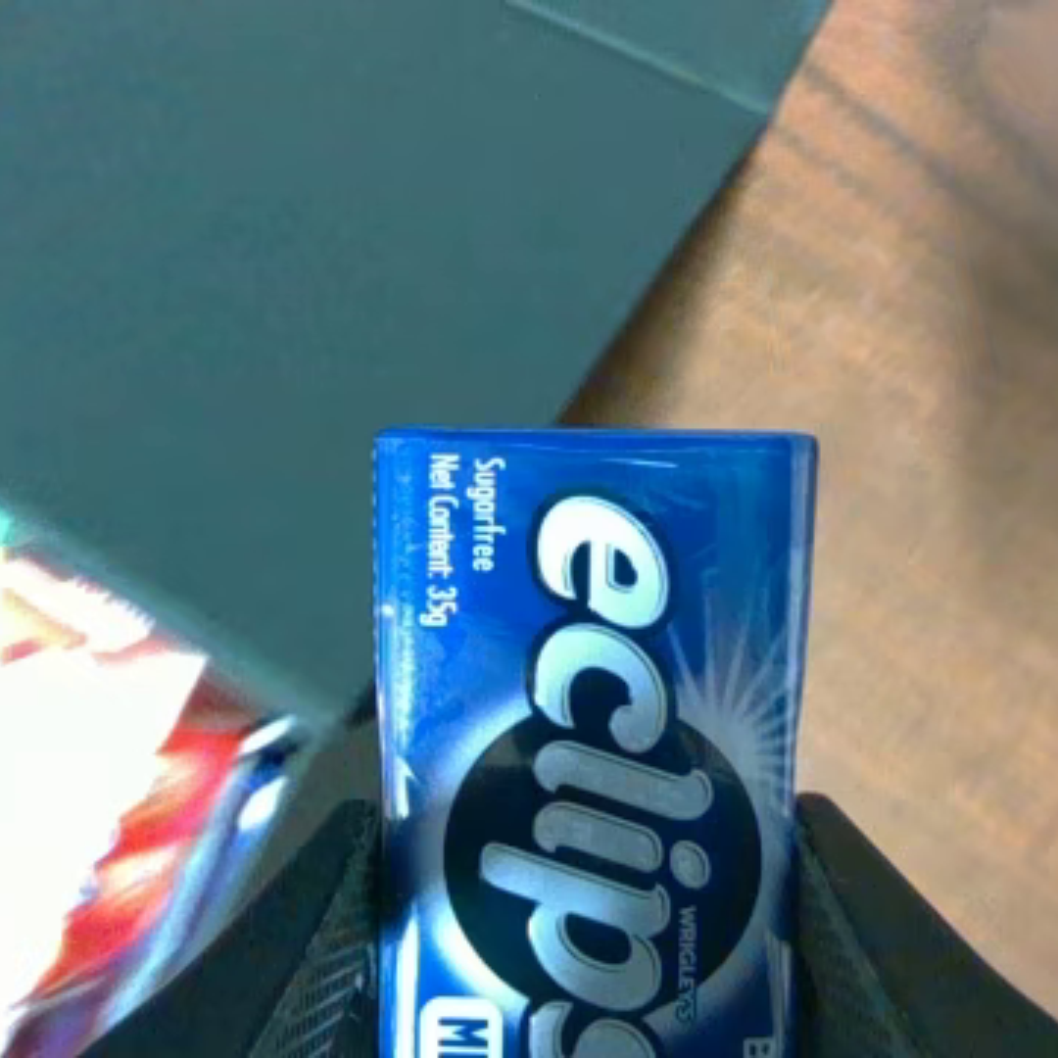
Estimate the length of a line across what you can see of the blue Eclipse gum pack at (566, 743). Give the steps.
Real size ≈ 3.4 cm
Endpoints: (383, 743), (792, 743)
Size in the image = 792 - 383 = 409 px
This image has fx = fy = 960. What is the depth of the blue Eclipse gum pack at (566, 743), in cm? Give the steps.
Distance from the camera = focal length × real size / size in the image = 960 × 3.4 / 409 = 8.0 cm
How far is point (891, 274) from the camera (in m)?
0.233
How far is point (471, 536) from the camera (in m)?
0.079
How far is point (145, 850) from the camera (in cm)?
22.2
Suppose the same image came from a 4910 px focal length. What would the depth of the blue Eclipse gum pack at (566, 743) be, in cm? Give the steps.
Distance from the camera = focal length × real size / size in the image = 4910 × 3.4 / 409 = 40.8 cm
